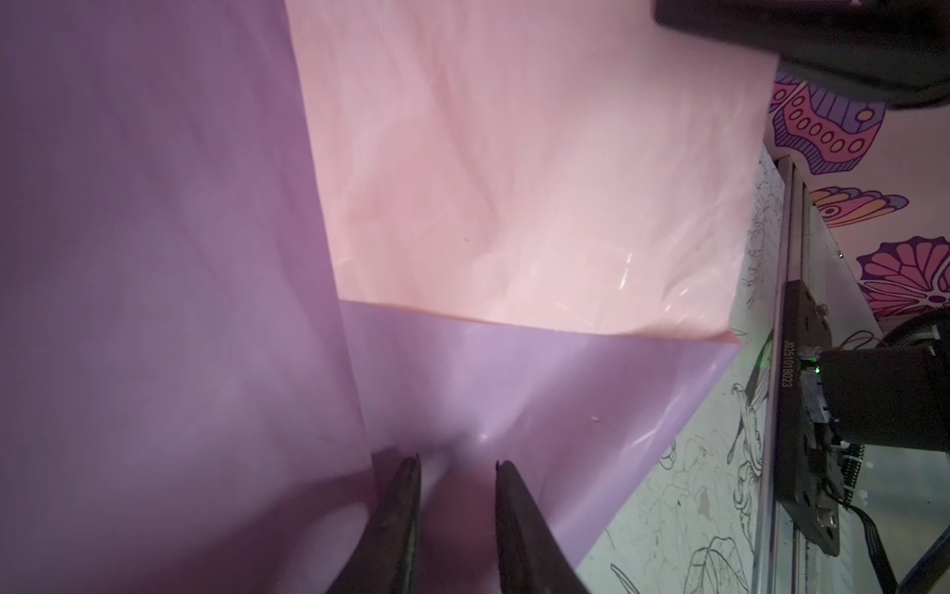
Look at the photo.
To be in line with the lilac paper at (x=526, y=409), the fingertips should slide 24 mm to the right.
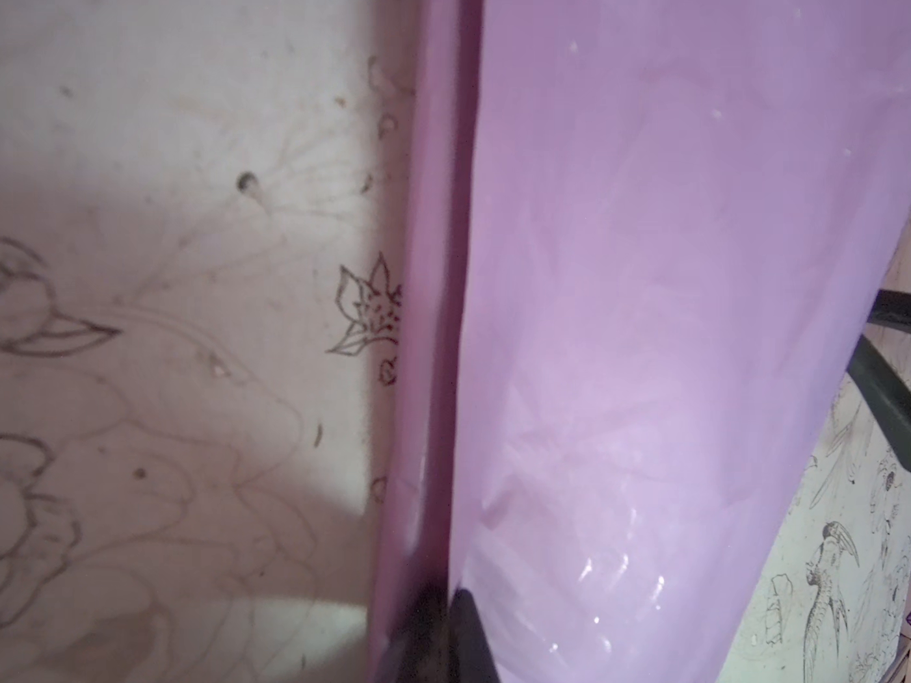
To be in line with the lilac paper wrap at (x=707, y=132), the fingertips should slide 57 mm to the right.
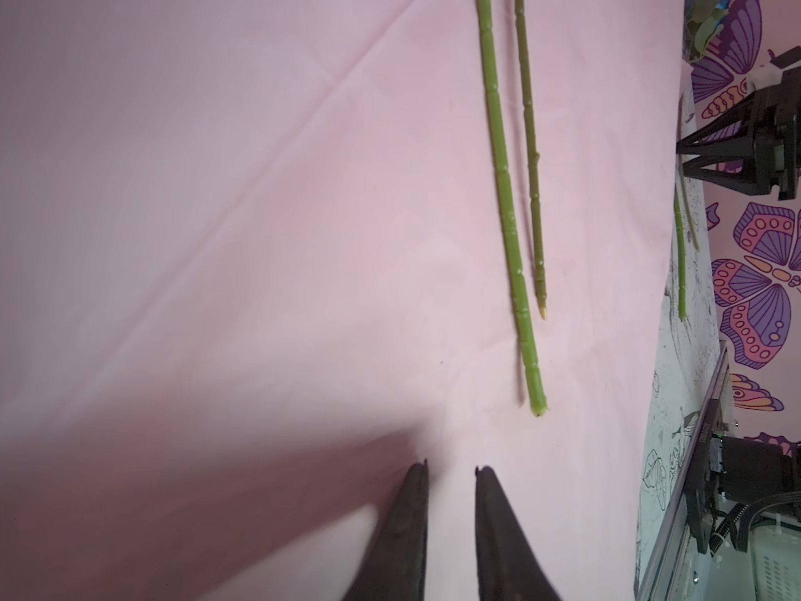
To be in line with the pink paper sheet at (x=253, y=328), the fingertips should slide 39 mm to the left.
